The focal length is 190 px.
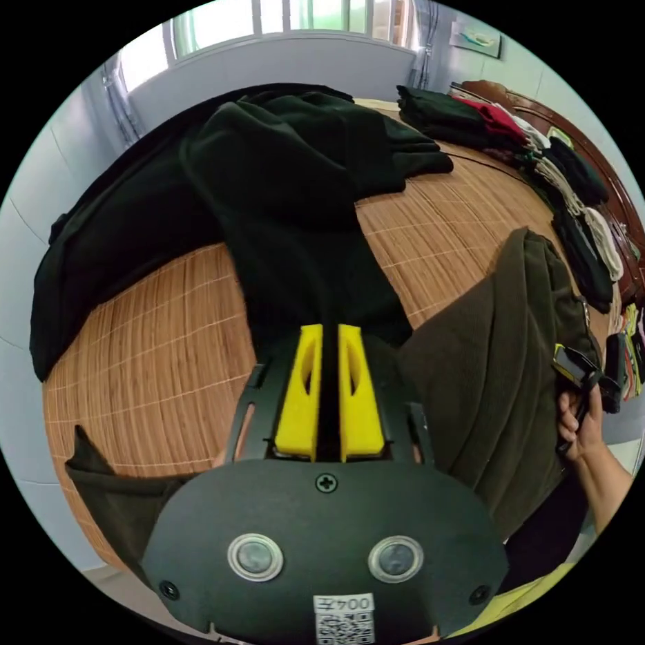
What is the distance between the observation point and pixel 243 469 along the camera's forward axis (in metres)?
0.046

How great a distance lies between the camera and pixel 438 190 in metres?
0.307

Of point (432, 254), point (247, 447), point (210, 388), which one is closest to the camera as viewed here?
point (247, 447)

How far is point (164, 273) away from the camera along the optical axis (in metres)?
0.239

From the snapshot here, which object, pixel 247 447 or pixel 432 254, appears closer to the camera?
pixel 247 447

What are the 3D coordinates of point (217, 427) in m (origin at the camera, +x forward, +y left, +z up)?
(0.168, 0.111, -0.108)

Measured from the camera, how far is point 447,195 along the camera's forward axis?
302mm

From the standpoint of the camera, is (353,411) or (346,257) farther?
(346,257)

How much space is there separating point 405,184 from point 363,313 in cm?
28.4

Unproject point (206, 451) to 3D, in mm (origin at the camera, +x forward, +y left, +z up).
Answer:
(157, 125, -136)

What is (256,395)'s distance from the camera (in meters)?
0.077

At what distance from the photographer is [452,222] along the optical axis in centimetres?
27.2

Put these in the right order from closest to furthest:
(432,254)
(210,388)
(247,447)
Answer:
1. (247,447)
2. (210,388)
3. (432,254)

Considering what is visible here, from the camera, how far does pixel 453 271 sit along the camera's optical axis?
9.15 inches

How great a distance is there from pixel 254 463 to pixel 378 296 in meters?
0.204

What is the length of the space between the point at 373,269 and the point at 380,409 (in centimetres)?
19.4

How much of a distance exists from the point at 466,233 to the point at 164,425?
52.4 cm

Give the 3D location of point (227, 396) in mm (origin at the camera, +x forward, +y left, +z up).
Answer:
(181, 99, -76)

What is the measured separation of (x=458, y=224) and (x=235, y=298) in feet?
1.232

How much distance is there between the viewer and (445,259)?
239mm

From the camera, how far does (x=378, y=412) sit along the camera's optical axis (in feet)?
0.235

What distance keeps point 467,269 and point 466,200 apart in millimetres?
221

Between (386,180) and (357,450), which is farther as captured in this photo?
(386,180)
